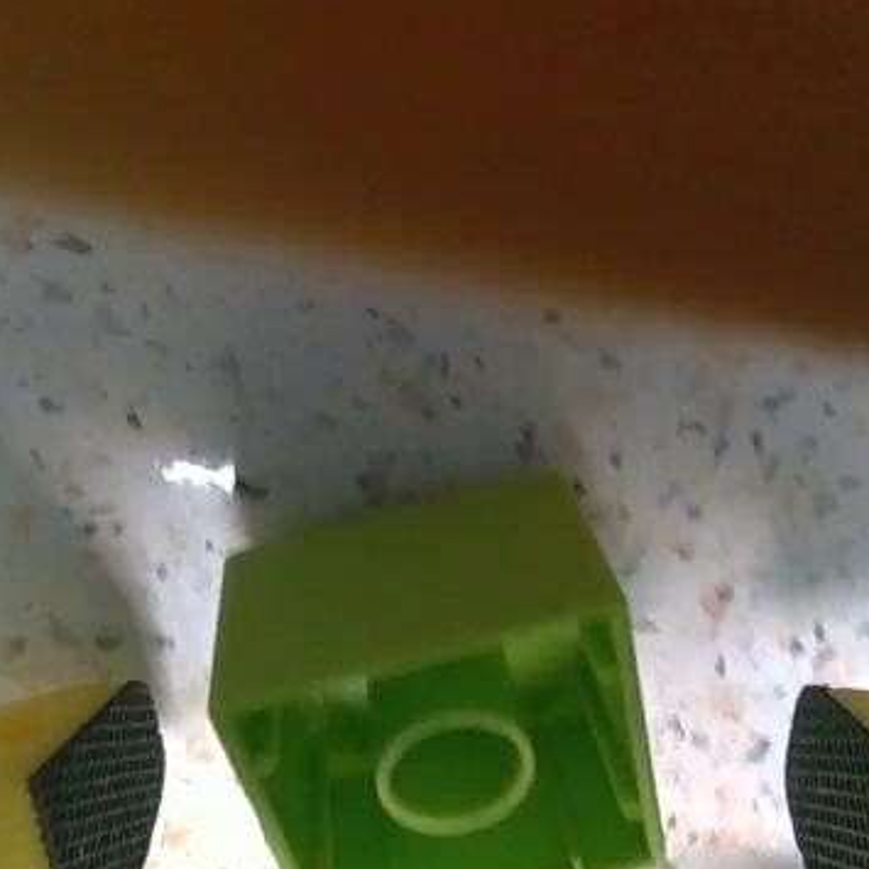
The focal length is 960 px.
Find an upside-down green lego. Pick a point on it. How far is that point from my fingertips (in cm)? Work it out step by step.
Where the fingertips would meet: pixel (473, 735), depth: about 9.3 cm
Upside-down green lego: pixel (436, 706), depth: about 7.6 cm
Ahead = object depth - fingertip depth = 7.6 - 9.3 = -1.7 cm
Right of the fingertips: about -0.3 cm
Down from the fingertips: about -0.9 cm
Distance = sqrt(ahead^2 + right^2 + down^2) = sqrt((-1.7)^2 + (-0.3)^2 + (-0.9)^2) = 1.9 cm
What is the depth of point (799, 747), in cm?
9.0
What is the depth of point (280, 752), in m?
0.075
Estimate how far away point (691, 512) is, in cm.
9.7
